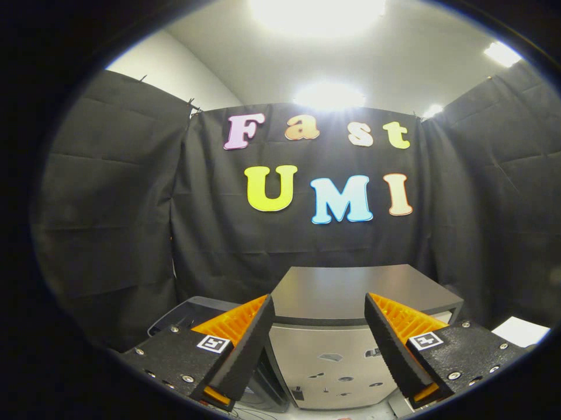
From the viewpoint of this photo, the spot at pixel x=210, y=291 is 1007 mm away.
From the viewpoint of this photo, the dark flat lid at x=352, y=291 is 345 mm away.
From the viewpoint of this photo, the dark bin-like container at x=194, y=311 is 582 mm away.
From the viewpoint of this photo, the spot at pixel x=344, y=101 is 2459 mm away.
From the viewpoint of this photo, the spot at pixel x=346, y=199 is 1050 mm away.
